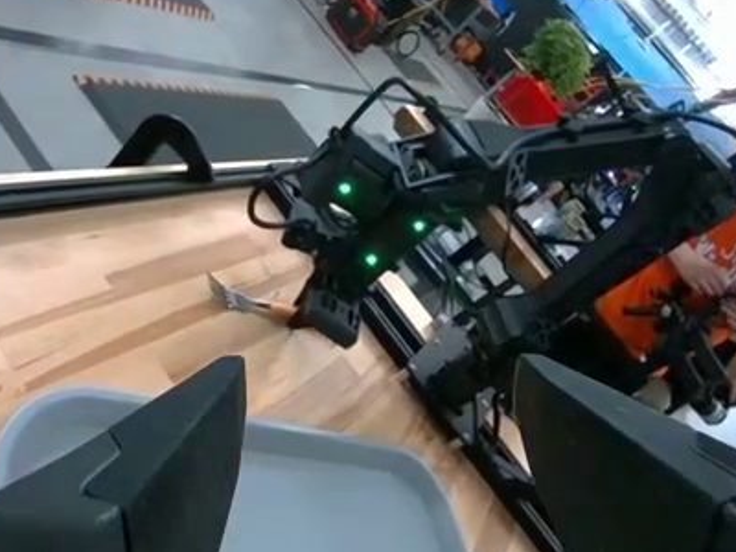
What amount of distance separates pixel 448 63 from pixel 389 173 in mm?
5831

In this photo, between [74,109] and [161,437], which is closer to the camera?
[161,437]

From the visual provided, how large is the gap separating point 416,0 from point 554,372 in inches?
238.73

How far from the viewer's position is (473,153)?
20.42 inches

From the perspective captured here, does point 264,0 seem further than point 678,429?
Yes

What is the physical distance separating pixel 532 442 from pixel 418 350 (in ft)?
2.347

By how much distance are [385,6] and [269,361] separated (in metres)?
5.638

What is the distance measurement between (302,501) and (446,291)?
246.0 centimetres

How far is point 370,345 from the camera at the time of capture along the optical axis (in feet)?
2.492

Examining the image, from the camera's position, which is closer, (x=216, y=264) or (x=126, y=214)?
(x=126, y=214)

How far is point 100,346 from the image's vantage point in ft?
1.479

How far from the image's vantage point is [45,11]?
7.361ft

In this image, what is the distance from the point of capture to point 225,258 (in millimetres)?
642

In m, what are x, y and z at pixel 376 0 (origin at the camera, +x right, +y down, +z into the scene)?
(0.068, -2.509, 5.446)

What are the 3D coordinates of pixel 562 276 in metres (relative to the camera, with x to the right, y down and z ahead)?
(0.217, 0.001, 0.683)

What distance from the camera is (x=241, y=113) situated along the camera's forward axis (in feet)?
9.841

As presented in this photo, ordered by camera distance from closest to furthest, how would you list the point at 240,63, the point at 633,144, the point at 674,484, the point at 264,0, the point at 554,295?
the point at 674,484, the point at 633,144, the point at 554,295, the point at 240,63, the point at 264,0

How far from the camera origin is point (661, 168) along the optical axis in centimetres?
57.1

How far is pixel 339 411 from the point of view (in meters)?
0.627

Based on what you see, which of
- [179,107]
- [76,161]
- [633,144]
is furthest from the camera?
[179,107]

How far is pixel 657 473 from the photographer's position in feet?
0.227

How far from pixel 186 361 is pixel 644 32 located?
5391mm

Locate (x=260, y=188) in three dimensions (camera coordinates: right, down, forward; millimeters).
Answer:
(-135, -109, 739)
